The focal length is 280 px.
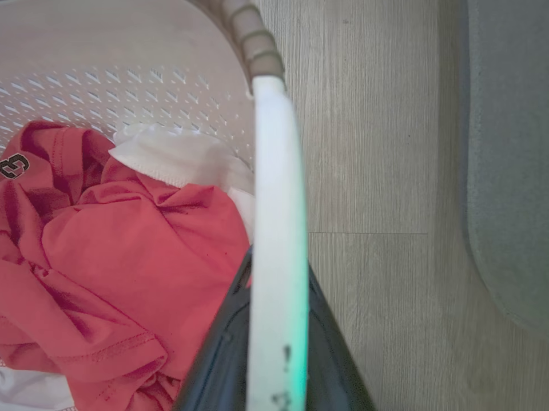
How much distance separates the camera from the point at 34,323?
0.477 feet

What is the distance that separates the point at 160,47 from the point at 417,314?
1.217 ft

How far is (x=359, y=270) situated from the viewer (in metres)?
0.351

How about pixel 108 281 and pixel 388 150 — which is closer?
pixel 108 281

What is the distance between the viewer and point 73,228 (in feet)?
0.555

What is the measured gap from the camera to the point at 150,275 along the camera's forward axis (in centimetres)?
16.7

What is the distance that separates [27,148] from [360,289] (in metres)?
0.353

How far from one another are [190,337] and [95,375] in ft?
0.169

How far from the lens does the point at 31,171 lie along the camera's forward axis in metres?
0.190

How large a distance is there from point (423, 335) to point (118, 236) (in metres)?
0.349

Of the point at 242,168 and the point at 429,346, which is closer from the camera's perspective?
the point at 242,168

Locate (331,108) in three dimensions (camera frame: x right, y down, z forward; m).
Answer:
(0.074, -0.126, 0.364)

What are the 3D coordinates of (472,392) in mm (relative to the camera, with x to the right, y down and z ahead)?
(237, 225, 331)

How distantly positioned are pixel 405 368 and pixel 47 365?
1.172 feet

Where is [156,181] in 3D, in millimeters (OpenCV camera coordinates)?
(-79, -16, 189)

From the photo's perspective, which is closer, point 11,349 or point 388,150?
point 11,349

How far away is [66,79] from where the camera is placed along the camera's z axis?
16.3 cm

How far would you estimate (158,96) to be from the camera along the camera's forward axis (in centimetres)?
16.7

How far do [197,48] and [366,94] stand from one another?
0.936 ft

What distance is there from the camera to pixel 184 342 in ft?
0.540

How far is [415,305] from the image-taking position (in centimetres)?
34.0
